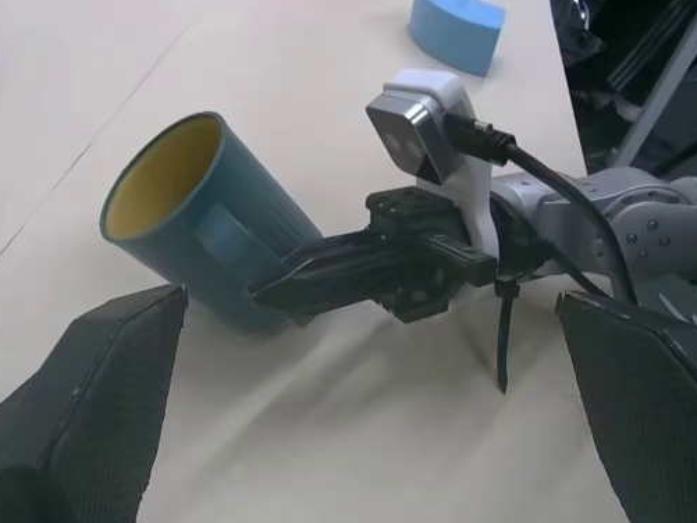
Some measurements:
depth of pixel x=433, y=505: 0.25 m
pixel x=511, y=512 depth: 0.25 m
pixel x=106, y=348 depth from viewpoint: 0.07 m
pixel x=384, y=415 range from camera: 0.28 m
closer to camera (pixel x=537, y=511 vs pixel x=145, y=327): pixel x=145, y=327
